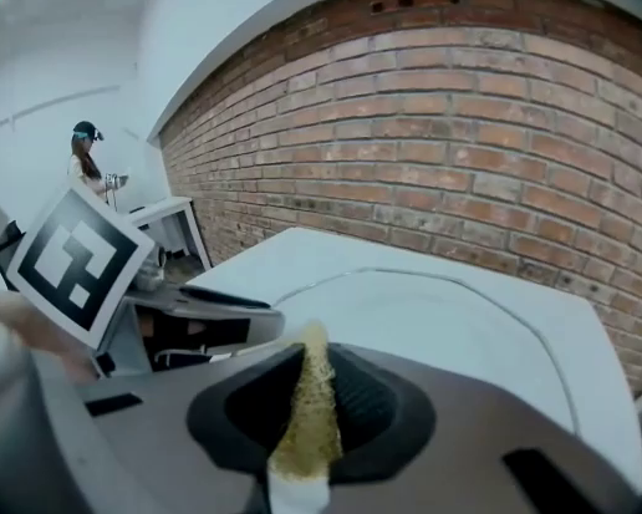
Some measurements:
Which object has the greater depth, the spot at pixel column 259, row 123 or the spot at pixel column 375, row 305? Answer in JSON.
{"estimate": "spot at pixel column 259, row 123"}
Please estimate how far the spot at pixel column 437, row 147 lies from the spot at pixel column 279, row 125. I need it in cm. Answer in JSON.
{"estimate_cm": 51.8}
Check which of the spot at pixel column 426, row 192 and the spot at pixel column 437, row 147 is farther from the camera. Answer in JSON.
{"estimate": "spot at pixel column 426, row 192"}
Estimate the camera's range to the spot at pixel column 455, row 207. I need it in cm. Answer in JSON.
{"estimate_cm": 39.3}
Depth estimate for the spot at pixel column 472, row 176, please. I need it in cm. Answer in JSON.
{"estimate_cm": 34.1}
Estimate how far from the lens the spot at pixel column 279, row 125 is. I need it in cm. Answer in JSON.
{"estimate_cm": 57.2}
